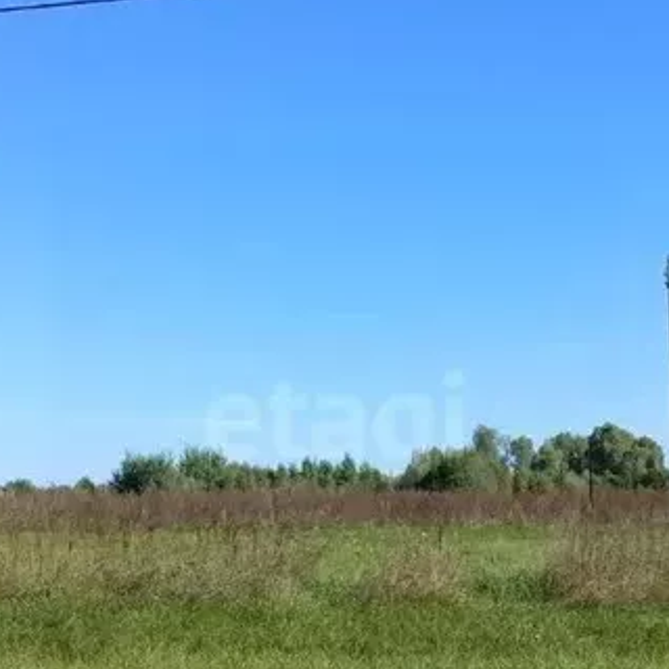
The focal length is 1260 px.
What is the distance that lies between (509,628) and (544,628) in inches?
12.2

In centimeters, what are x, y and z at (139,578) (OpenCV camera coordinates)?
(-214, 269, 1368)

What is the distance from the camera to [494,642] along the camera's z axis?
10.2 meters

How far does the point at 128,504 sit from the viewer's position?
95.0 feet

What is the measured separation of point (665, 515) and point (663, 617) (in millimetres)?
18432

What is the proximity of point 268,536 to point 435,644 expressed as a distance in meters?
7.14

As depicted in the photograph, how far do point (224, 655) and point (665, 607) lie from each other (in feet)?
18.0

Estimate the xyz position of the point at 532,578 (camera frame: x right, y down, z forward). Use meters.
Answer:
(2.27, 2.82, 14.32)

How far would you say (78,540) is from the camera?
17.9 m

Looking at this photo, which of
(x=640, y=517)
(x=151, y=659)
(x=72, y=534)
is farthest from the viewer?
(x=640, y=517)

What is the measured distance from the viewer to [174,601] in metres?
13.3

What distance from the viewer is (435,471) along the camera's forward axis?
47825mm

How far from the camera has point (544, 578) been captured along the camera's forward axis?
1392 cm

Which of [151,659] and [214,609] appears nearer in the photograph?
[151,659]

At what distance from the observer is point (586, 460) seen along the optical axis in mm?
57639

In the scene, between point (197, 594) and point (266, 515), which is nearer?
point (197, 594)

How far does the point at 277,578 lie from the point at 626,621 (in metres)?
3.97

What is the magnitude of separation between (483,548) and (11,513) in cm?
1326

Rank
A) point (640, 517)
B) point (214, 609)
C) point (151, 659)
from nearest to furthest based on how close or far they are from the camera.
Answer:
point (151, 659), point (214, 609), point (640, 517)

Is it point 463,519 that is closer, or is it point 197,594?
point 197,594

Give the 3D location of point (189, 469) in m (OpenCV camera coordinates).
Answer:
(-4.94, 4.66, 42.72)

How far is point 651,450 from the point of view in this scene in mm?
57110

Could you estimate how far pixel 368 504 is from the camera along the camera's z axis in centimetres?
3368
